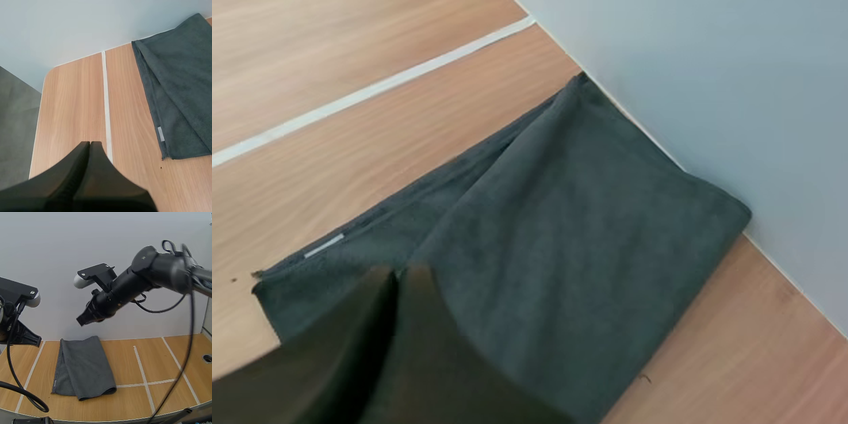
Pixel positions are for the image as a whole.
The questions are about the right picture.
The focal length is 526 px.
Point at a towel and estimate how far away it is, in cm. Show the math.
Pixel: (565, 237)
Opposite edges: (407, 187), (637, 374)
Size in pixels = √((637 − 407)² + (374 − 187)²) = 296 px
True size ≈ 21.9 cm
Distance from the camera = focal length × true size ÷ size in pixels = 526 × 21.9 ÷ 296 = 38.9 cm
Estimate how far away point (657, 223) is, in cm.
42.5
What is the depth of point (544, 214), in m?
0.425
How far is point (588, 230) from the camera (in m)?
0.420
